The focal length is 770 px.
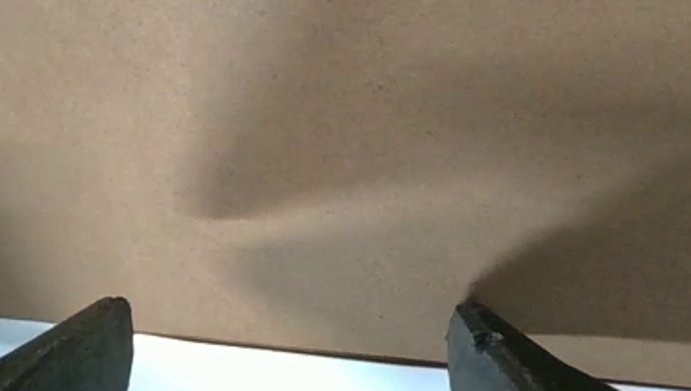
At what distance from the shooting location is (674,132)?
0.362 ft

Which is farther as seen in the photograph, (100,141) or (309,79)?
(100,141)

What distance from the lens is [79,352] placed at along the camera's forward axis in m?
0.11

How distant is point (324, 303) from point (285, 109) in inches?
2.05

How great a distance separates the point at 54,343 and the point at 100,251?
0.07m

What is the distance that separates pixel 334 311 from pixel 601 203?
0.07 meters

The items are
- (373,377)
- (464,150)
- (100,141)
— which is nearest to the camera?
(464,150)

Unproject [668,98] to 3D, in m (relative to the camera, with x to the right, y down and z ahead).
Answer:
(0.044, -0.013, 0.107)

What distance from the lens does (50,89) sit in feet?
0.49

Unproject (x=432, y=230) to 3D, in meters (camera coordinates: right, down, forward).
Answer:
(0.016, 0.006, 0.140)

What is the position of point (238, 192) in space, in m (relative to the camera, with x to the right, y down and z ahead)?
(-0.021, 0.000, 0.151)

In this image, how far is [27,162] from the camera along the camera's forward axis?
0.17 m

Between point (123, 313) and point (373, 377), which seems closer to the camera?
point (123, 313)

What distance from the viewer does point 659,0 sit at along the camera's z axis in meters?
0.10

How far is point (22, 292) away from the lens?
21.1 centimetres

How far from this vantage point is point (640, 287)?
13.3 cm

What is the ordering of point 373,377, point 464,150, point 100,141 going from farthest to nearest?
point 373,377
point 100,141
point 464,150

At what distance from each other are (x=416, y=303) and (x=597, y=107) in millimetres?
60

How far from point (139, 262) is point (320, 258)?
50mm

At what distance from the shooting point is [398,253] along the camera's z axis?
147mm

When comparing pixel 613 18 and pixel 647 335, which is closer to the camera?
pixel 613 18

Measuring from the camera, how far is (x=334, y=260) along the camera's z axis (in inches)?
6.12

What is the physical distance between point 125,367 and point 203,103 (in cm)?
5.1
